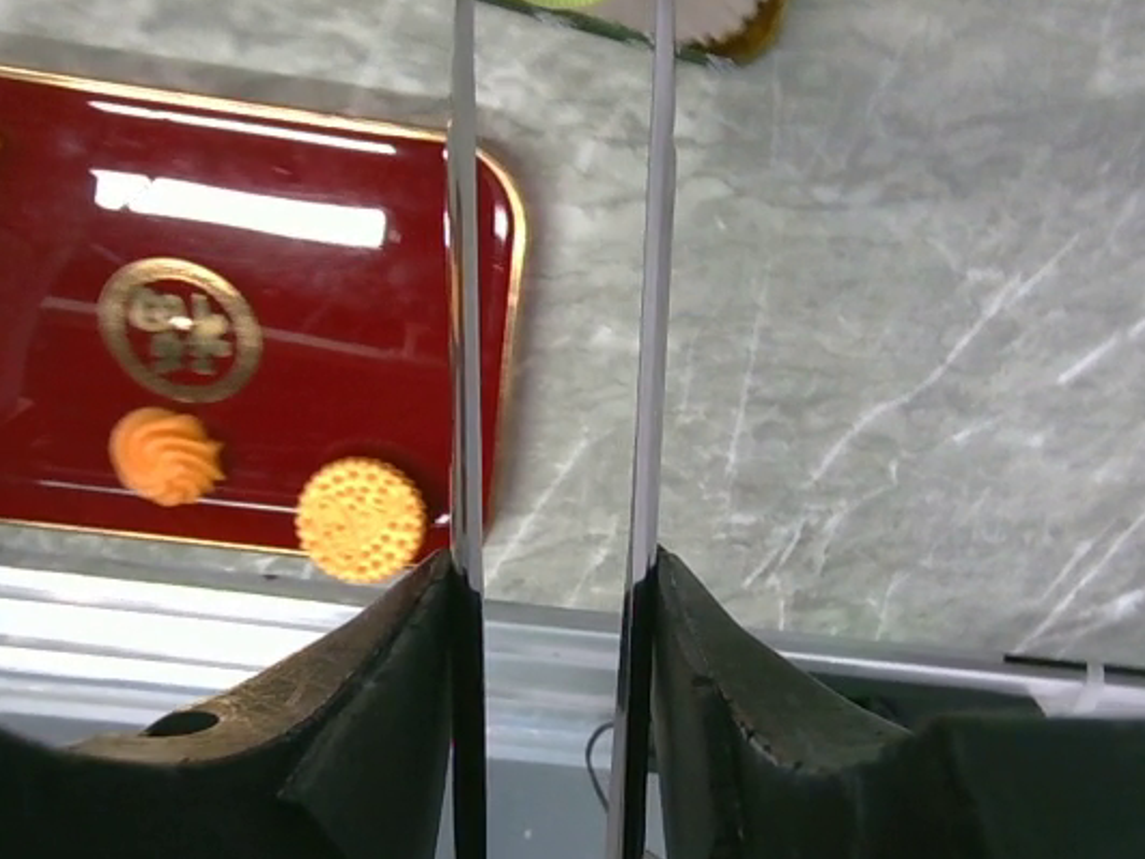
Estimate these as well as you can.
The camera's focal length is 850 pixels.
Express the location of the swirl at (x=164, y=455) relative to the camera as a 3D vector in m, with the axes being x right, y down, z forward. (-0.159, -0.004, 0.319)
